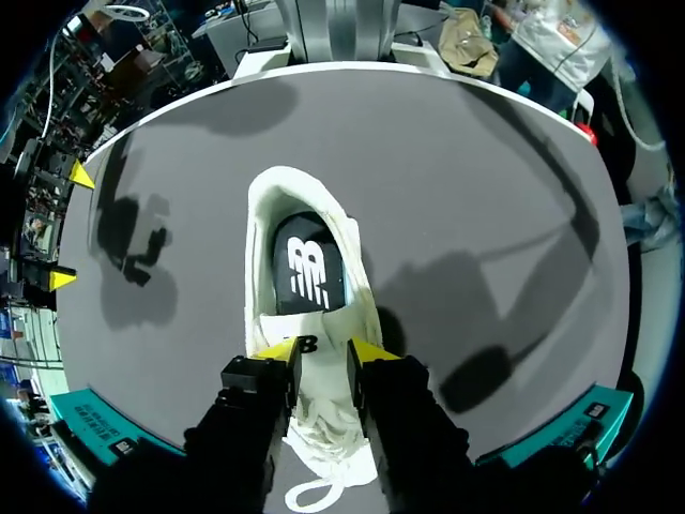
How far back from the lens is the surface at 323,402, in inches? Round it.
5

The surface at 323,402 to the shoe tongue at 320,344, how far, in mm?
39

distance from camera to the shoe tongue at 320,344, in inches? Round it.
5

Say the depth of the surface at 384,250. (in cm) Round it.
23

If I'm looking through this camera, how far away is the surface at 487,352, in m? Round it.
0.20

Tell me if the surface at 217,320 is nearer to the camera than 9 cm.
no

